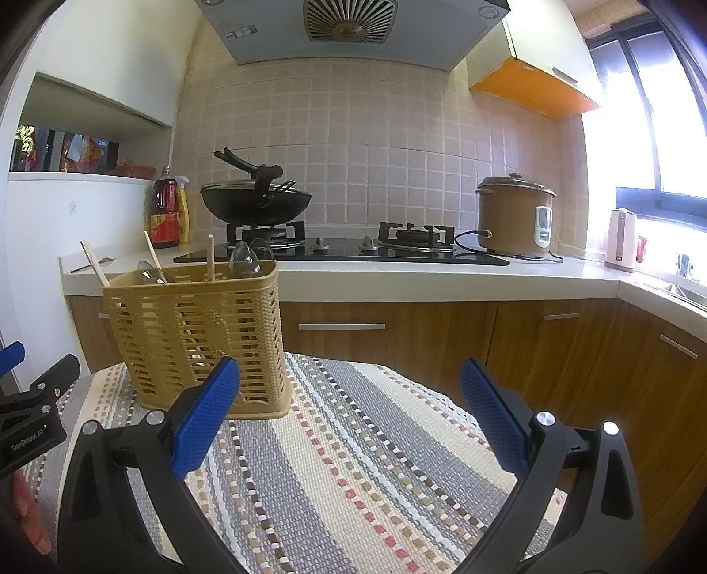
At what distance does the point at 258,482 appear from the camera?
0.550 ft

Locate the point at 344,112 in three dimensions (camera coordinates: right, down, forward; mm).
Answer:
(-26, -665, 876)

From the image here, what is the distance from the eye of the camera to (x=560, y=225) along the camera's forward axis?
103.1 centimetres

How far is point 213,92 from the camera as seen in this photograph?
79.9cm

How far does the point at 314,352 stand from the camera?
462mm

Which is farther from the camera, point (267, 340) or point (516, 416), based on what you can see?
point (267, 340)

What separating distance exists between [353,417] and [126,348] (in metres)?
0.247

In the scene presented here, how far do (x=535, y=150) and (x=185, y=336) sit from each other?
1.429 meters

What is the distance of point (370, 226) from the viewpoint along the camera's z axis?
0.993 metres

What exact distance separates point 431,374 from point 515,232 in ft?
1.671

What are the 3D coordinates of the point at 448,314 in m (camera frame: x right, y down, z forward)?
(0.175, 0.047, 0.467)

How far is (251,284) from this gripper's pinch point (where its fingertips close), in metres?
0.115

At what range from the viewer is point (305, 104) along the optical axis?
2.812 ft

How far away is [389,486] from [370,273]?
30.8cm

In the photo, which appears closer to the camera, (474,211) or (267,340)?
(267,340)

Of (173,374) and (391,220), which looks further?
(391,220)

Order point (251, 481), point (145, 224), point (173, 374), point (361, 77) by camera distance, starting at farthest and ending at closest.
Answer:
point (361, 77)
point (145, 224)
point (173, 374)
point (251, 481)

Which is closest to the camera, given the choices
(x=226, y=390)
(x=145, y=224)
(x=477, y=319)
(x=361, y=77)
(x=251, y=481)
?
(x=226, y=390)

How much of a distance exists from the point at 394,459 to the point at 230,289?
197mm

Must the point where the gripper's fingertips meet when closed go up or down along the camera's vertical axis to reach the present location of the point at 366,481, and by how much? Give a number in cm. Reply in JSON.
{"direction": "down", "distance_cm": 11.7}

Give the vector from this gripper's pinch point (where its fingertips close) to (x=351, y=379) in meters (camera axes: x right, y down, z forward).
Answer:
(0.000, 0.073, 0.185)

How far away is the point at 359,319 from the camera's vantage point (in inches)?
17.75

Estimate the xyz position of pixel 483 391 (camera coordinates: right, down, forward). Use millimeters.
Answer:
(48, 38, 86)

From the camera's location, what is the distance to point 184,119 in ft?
2.679

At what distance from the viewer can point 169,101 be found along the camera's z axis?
2.358 feet

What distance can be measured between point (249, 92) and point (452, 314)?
3.521 feet

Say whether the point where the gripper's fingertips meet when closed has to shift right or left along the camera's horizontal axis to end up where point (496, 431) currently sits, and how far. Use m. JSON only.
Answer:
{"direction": "right", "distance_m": 0.047}
